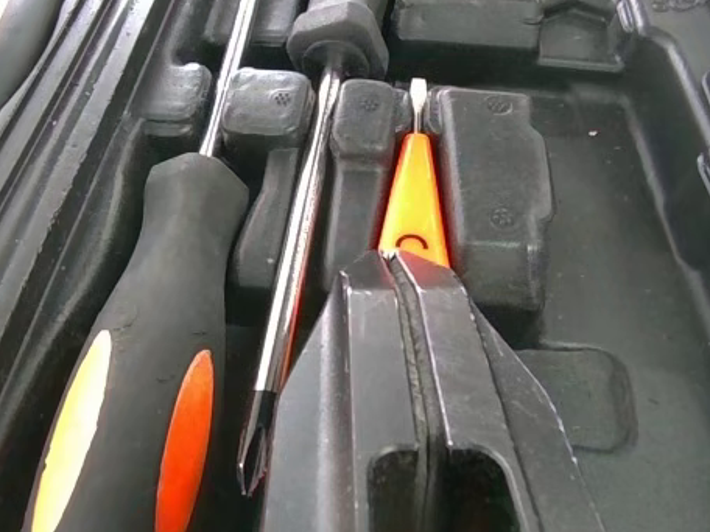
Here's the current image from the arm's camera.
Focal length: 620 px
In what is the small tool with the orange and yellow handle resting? It is resting in a black moulded plastic tray.
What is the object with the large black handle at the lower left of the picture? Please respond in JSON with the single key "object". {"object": "screwdriver"}
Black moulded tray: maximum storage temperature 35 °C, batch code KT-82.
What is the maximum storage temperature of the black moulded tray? The maximum storage temperature of the black moulded tray is 35 °C.
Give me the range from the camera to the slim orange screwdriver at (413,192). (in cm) Around 11.4 cm
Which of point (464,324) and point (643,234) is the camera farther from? Point (643,234)
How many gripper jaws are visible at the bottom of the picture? Two gripper jaws are visible.
